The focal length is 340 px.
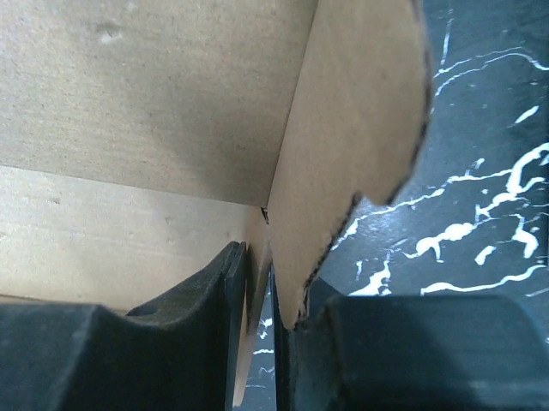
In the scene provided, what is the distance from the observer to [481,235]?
0.167m

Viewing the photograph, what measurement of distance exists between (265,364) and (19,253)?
145 mm

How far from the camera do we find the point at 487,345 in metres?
0.034

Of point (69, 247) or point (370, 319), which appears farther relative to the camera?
point (69, 247)

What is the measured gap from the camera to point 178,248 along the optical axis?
0.167 meters

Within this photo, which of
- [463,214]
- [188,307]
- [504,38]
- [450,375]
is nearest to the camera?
[450,375]

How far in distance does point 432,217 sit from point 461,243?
0.068 feet

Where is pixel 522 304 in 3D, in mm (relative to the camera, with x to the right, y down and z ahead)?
(131, 51, 176)

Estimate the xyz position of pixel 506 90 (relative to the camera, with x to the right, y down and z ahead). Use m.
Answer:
(0.103, -0.053, 0.149)

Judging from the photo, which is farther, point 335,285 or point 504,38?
point 335,285

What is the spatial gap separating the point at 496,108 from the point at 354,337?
16.0 cm

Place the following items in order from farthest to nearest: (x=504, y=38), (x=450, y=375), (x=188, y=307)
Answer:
(x=504, y=38) → (x=188, y=307) → (x=450, y=375)

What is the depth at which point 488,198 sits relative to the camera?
162 millimetres

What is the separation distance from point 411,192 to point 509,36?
0.253 ft

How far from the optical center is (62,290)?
18.0 centimetres

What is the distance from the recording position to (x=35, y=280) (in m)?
0.178

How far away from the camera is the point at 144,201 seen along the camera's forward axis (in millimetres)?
158

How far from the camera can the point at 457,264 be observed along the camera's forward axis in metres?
0.173

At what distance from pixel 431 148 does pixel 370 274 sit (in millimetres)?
70

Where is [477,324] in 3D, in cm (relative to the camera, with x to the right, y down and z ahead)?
(2.1, 1.2, 3.5)

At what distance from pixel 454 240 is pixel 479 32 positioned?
0.312 feet

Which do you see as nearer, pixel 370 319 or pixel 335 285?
pixel 370 319

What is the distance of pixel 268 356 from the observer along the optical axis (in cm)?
19.6
